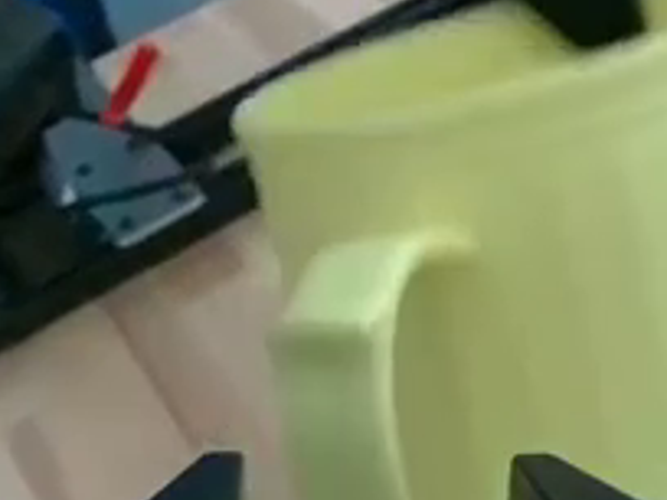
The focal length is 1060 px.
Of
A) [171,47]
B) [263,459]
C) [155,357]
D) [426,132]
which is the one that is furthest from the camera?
[171,47]

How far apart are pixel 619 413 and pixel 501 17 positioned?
89 millimetres

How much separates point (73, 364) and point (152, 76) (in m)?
0.217

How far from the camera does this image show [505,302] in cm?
13.6

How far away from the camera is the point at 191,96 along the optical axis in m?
0.635

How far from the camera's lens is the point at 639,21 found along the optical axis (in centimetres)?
19.2

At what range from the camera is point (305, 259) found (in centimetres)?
14.3

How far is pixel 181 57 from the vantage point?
26.24 inches

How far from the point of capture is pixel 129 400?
1.602ft

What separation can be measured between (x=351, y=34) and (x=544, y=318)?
50.3 centimetres

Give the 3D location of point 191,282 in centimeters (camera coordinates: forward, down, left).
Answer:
(53.4, 1.7, 7.2)

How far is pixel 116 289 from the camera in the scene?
539mm

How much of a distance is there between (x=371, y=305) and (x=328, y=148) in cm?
2.5

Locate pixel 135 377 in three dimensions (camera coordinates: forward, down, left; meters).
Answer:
(0.497, 0.060, 0.094)

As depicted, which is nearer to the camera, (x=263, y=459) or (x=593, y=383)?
(x=593, y=383)

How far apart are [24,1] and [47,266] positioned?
128 mm

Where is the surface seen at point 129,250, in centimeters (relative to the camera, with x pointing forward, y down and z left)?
(53.2, 0.0, 10.3)

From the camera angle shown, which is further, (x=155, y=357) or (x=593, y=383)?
(x=155, y=357)

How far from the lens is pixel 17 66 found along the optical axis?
44.9cm

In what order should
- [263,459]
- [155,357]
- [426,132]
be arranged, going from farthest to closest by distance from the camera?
[155,357] → [263,459] → [426,132]

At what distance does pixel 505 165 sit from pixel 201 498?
0.199 ft

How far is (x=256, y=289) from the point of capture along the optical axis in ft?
1.718
